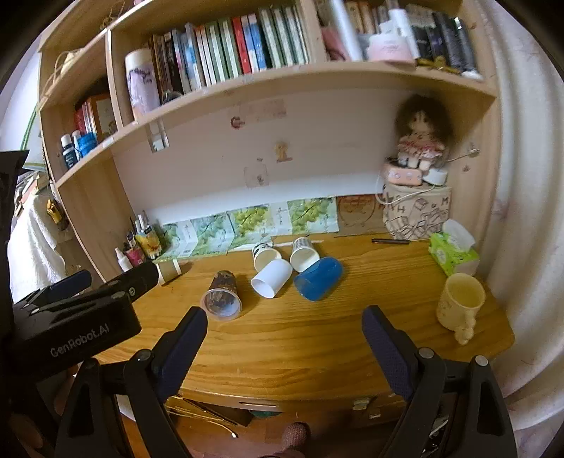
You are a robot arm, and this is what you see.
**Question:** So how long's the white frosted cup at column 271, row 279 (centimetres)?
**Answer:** 10.3cm

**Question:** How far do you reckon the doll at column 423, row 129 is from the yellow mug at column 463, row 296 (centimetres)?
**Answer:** 42.2cm

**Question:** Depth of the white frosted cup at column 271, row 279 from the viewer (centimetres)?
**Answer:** 48.3cm

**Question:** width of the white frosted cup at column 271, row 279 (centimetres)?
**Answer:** 6.0cm

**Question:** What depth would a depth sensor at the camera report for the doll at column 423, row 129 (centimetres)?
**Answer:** 42.3cm

